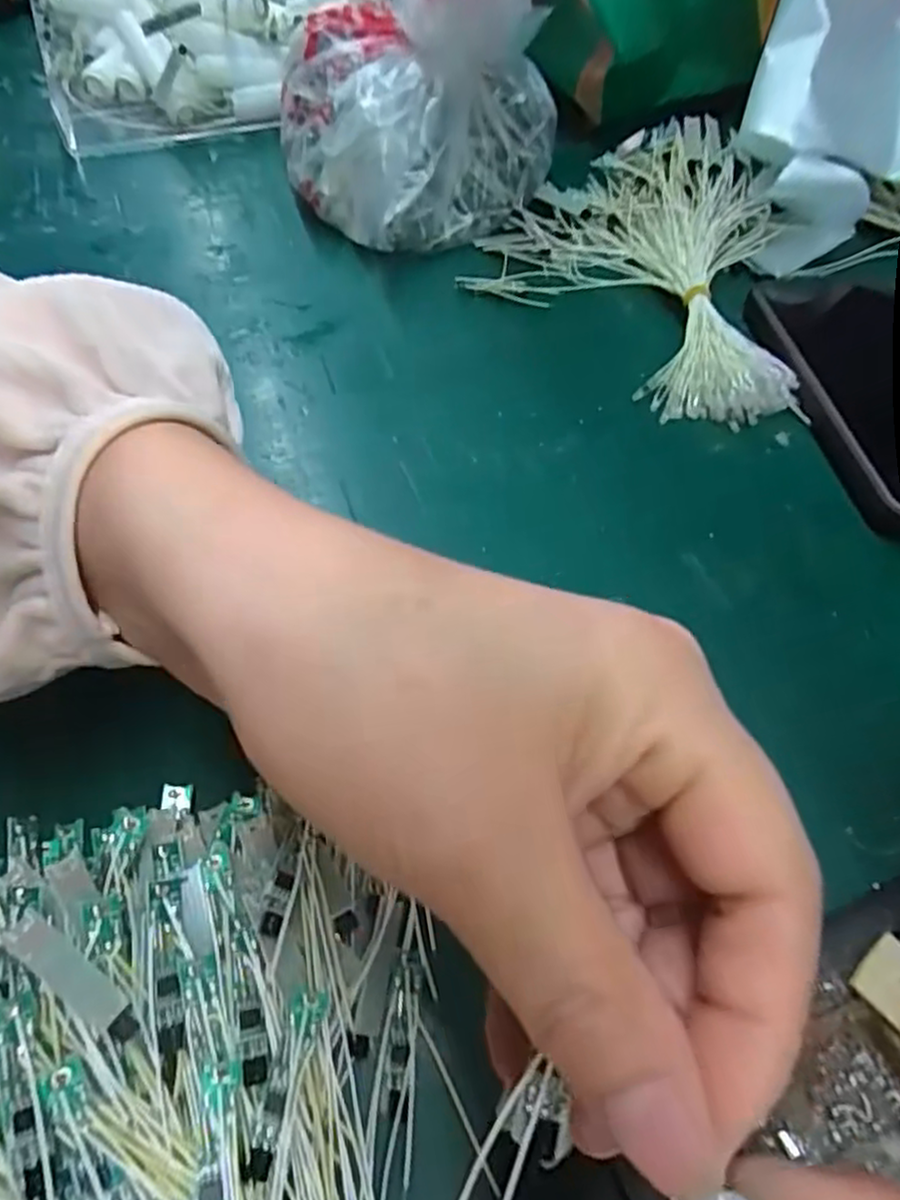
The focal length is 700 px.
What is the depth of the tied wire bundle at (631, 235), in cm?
35.1
